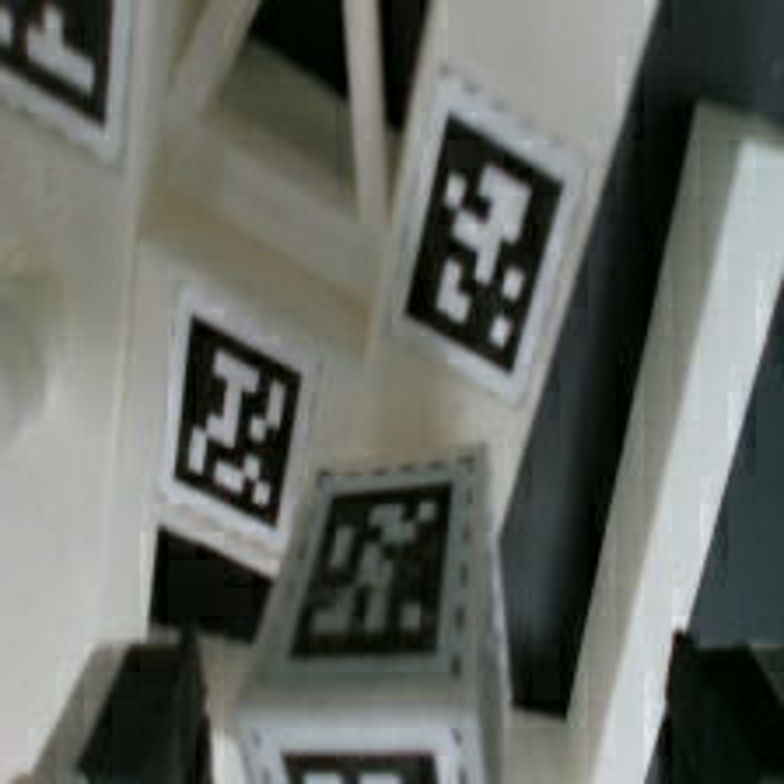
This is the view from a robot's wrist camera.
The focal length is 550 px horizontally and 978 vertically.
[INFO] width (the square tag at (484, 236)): 27 mm.
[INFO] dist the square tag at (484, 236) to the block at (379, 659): 46 mm.
